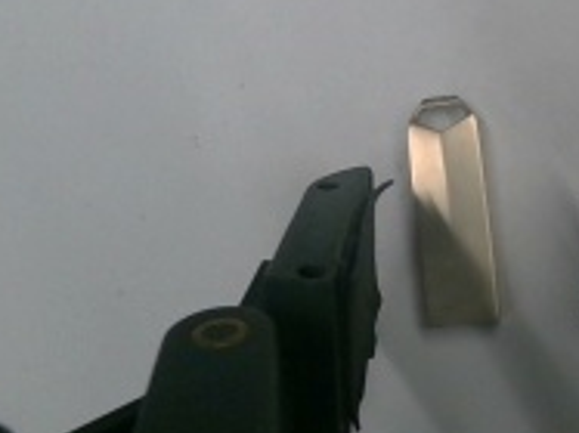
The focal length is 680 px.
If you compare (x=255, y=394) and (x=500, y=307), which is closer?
(x=255, y=394)

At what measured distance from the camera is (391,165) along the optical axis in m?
0.116

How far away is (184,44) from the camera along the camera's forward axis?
0.431ft

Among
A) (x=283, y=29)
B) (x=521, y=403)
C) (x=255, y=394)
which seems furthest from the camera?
(x=283, y=29)

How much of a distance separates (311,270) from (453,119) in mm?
51

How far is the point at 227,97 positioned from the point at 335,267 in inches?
2.41

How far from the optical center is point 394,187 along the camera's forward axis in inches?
4.54

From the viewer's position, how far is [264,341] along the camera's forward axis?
0.069 metres

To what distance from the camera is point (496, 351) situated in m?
0.106

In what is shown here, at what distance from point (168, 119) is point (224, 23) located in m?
0.021

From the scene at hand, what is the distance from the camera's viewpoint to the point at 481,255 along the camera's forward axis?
106 mm

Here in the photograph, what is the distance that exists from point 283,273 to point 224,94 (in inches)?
2.42

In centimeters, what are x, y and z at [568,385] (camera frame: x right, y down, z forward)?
(4.4, 2.7, 10.2)

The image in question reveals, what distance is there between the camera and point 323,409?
0.243 ft

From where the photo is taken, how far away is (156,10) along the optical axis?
134 mm

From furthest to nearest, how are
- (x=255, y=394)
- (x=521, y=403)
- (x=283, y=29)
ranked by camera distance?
(x=283, y=29)
(x=521, y=403)
(x=255, y=394)

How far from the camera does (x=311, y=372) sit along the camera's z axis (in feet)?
0.241

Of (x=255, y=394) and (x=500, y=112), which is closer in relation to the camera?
(x=255, y=394)

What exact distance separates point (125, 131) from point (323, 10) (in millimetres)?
43

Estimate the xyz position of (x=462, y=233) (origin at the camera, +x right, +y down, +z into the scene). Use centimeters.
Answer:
(2.8, 0.3, 10.7)

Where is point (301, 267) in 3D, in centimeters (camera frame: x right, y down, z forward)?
(0.2, 0.6, 7.5)
